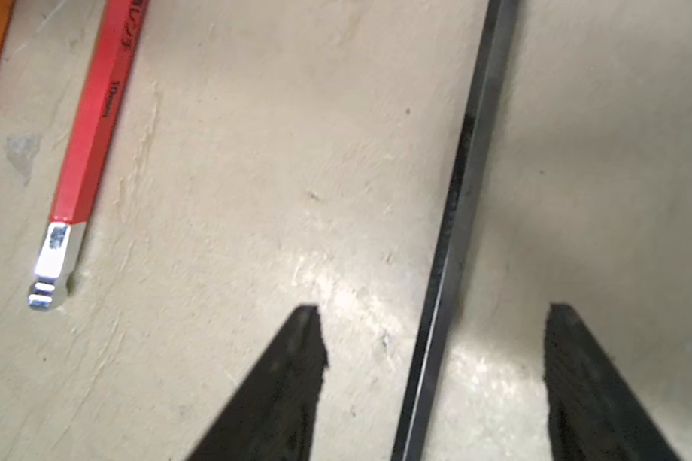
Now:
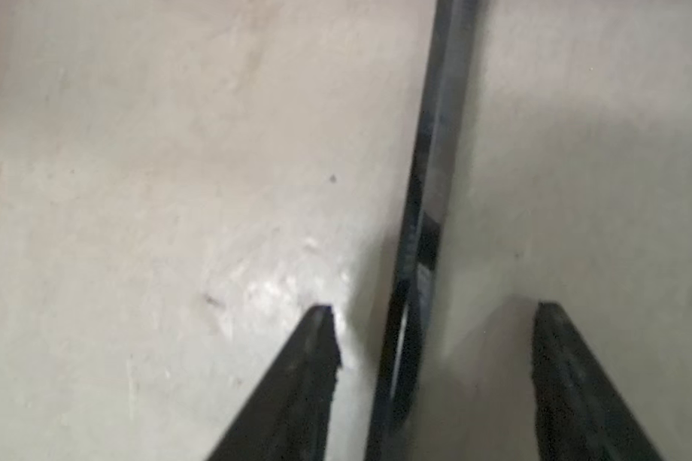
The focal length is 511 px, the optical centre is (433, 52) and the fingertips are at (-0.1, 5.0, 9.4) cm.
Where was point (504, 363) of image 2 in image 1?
[528, 252]
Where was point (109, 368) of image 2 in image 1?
[235, 243]
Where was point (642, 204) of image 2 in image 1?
[636, 139]
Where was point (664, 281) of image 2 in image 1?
[651, 196]
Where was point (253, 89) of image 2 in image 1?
[353, 43]
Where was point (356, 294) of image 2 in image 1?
[421, 193]
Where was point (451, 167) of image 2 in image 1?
[496, 107]
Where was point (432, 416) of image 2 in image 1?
[475, 284]
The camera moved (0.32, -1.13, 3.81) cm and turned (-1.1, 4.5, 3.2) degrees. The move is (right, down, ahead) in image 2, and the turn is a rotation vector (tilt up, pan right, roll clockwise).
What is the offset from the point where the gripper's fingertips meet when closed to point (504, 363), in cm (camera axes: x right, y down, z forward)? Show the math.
Same point in image 1: (528, 252)
Lens distortion: small
Without the rotation = (528, 252) rotated by (1.1, -4.5, -3.2) degrees = (497, 234)
Parallax in y = 234 − 363 = -129 px
Pixels from centre = 234 − 52 = 182 px
Depth = (focal length × move down − pixels from centre × move ahead) ÷ parallax = (511 × (-1.13) − 182 × 3.81) ÷ (-129) = (-577.43 − 693.42) ÷ (-129) = -1270.85 ÷ (-129) = 9.9 cm
Right of the camera ≈ 1.4 cm
Down from the camera ≈ 5.6 cm
Offset = (right, down, depth) − fingertips = (1.4, 5.6, 9.9) − (-0.1, 5.0, 9.4) = (1.5, 0.6, 0.5) cm
Would the fingertips close on that exact spot? yes
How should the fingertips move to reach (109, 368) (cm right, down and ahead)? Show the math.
Same point in image 1: (235, 243)
Lens distortion: small
Without the rotation = (235, 243) rotated by (1.1, -4.5, -3.2) degrees = (200, 250)
Parallax in y = 250 − 368 = -118 px
Pixels from centre = 250 − 52 = 198 px
Depth = (focal length × move down − pixels from centre × move ahead) ÷ parallax = (511 × (-1.13) − 198 × 3.81) ÷ (-118) = (-577.43 − 754.38) ÷ (-118) = -1331.81 ÷ (-118) = 11.3 cm
Right of the camera ≈ -7.2 cm
Down from the camera ≈ 6.6 cm
Offset = (right, down, depth) − fingertips = (-7.2, 6.6, 11.3) − (-0.1, 5.0, 9.4) = (-7.1, 1.6, 1.9) cm
Would the fingertips close on that exact spot? no
